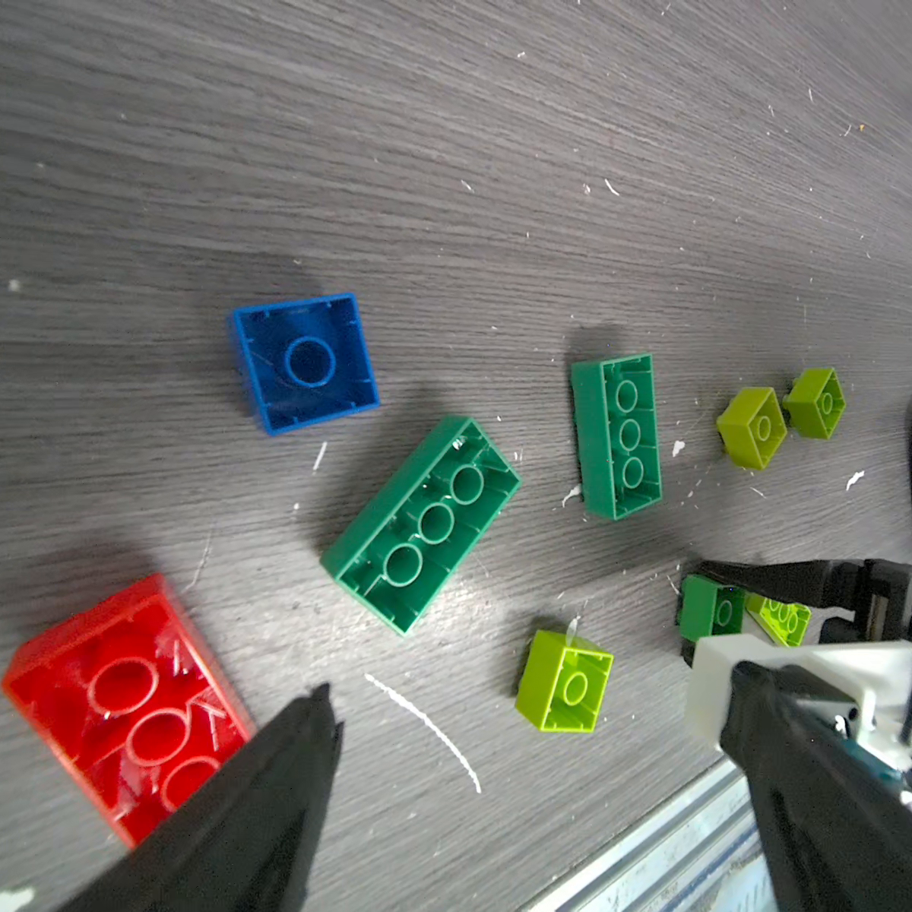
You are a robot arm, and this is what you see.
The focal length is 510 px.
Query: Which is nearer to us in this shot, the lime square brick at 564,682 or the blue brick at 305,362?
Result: the blue brick
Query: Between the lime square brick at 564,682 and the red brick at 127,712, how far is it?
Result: 5.7 inches
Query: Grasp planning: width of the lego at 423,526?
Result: 1.4 inches
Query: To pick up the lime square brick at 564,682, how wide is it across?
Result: 1.5 inches
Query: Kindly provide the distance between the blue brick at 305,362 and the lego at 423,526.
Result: 2.4 inches
